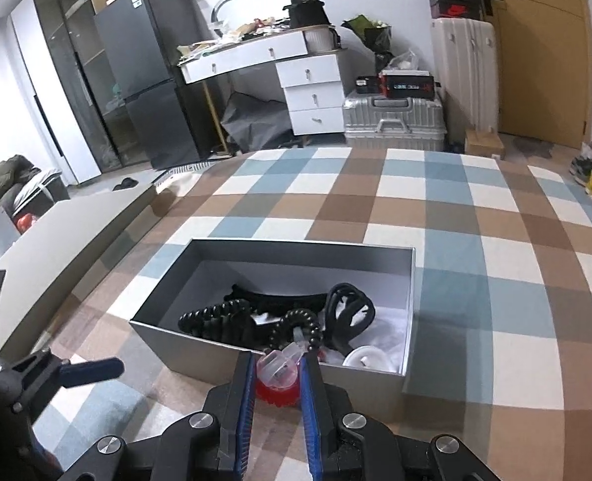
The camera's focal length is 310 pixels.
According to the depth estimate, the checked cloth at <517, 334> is 189 mm from the camera.
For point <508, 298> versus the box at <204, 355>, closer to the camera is the box at <204, 355>.
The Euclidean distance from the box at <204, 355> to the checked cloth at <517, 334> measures 238 mm.
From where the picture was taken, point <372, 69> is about 1730 mm away.
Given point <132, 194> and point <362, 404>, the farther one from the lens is point <132, 194>.
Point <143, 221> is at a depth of 437 mm.
